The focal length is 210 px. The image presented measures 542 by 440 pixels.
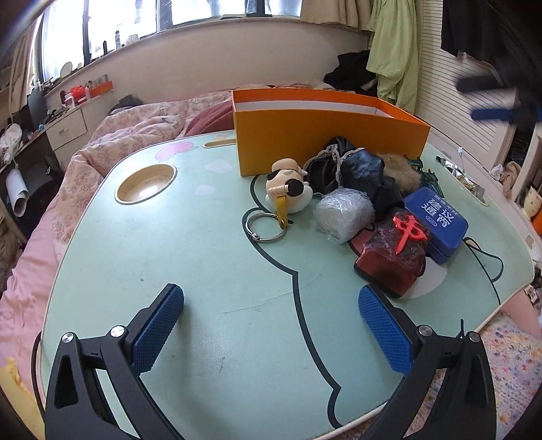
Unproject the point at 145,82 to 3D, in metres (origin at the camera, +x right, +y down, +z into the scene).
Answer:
(-0.780, -0.913, 0.897)

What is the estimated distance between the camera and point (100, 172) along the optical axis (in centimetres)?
36.4

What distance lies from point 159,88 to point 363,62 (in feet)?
4.104

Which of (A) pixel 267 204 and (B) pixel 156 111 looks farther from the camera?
(B) pixel 156 111

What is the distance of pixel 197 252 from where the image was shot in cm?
13.4

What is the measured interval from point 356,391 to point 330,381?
15 mm

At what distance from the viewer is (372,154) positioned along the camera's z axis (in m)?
0.143

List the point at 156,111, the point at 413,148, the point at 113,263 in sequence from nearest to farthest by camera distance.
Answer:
the point at 113,263
the point at 413,148
the point at 156,111

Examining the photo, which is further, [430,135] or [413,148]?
[430,135]

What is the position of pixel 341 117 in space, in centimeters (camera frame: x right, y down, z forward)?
(6.4, -9.7, 15.9)

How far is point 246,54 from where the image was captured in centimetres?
92.8

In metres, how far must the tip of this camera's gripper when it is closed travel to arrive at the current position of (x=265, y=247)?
0.022

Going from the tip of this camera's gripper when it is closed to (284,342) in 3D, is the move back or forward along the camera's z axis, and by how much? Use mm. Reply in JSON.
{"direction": "back", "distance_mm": 37}

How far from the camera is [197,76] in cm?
97.1

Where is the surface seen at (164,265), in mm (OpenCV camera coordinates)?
(-71, 26, 126)

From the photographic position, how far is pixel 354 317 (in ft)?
0.332

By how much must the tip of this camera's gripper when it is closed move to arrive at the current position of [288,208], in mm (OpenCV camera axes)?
(13, -48, 16)

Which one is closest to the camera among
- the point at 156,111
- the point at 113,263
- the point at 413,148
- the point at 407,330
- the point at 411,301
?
the point at 407,330

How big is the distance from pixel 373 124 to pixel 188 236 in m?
0.195

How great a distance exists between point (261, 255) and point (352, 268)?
0.060m

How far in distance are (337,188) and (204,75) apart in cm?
129.3

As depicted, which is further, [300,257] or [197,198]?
[197,198]

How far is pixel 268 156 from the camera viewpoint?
0.602 ft

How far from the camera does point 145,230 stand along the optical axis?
0.148m

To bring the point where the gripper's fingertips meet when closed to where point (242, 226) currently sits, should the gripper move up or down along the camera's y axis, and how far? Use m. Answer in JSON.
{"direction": "up", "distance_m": 0.035}

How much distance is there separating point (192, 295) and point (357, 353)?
0.321 ft

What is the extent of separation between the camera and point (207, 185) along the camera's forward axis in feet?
0.613
